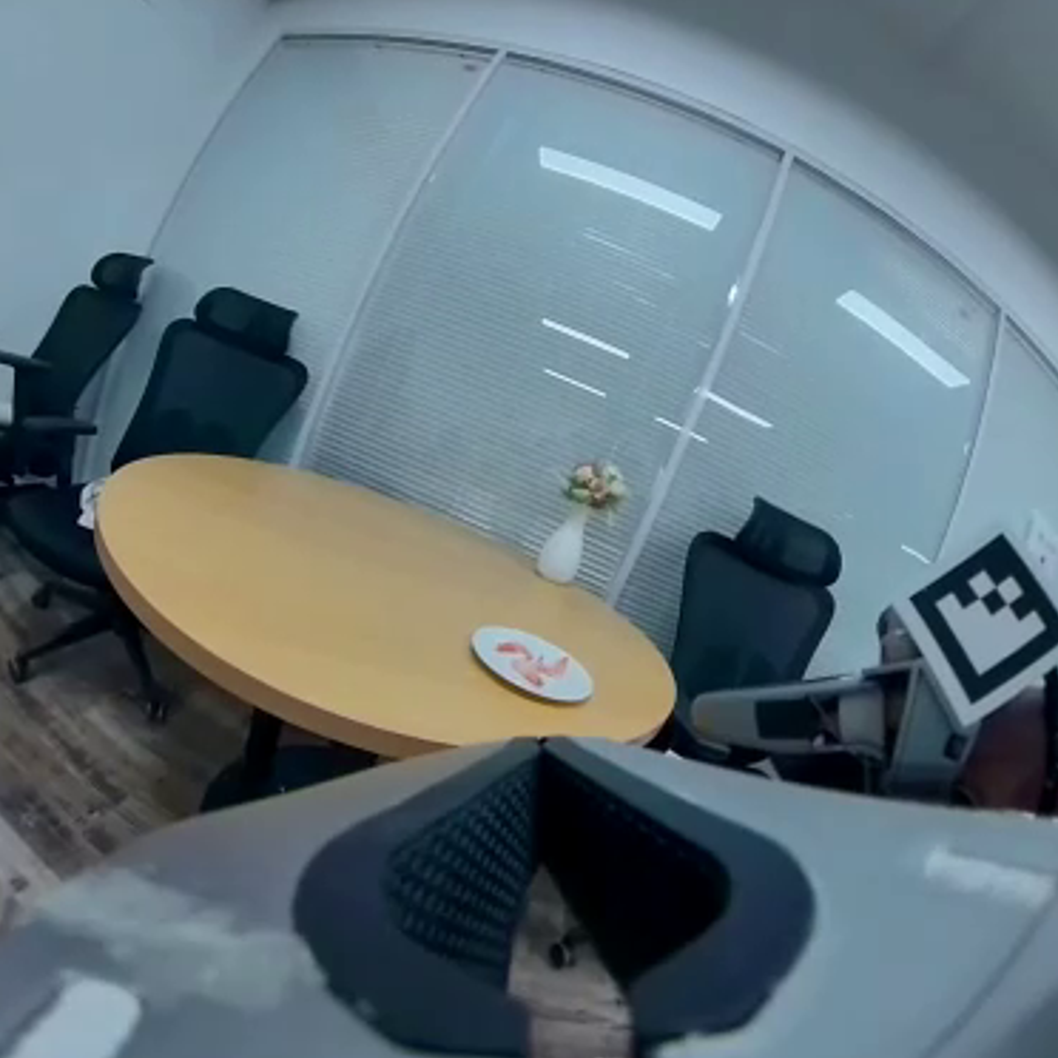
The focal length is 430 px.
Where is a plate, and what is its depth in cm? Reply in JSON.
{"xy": [519, 658], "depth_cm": 49.2}
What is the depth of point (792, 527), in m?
1.030
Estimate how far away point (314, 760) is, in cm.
100.2
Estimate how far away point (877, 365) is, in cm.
113.2
